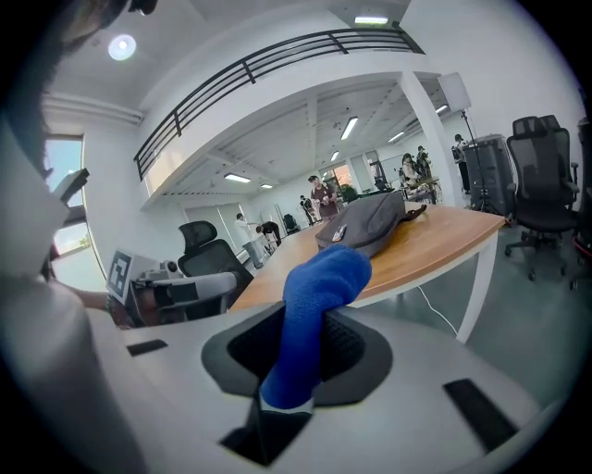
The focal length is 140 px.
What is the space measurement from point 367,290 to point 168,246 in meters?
3.922

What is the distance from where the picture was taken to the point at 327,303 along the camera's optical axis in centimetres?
9.3

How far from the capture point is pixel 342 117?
266.0cm

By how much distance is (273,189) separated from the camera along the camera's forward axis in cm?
495.4

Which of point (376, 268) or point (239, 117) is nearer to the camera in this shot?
point (376, 268)

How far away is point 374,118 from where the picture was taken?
2.927 metres

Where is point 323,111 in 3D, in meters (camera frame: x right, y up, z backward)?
(0.534, 2.463, -2.284)

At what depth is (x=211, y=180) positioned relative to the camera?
3.450 m

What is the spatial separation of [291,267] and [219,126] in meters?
2.228

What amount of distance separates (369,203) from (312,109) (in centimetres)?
253.4

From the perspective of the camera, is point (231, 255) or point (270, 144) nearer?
point (231, 255)

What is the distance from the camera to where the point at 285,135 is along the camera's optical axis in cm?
284.7

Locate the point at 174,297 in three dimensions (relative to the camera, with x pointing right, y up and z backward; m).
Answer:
(-0.132, -0.070, -0.114)

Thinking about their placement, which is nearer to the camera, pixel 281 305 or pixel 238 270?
pixel 281 305

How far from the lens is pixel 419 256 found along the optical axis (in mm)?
315

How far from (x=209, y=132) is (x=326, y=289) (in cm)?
252.9

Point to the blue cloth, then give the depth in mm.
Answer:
[319, 277], 102 mm

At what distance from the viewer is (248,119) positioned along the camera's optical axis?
160.4 centimetres
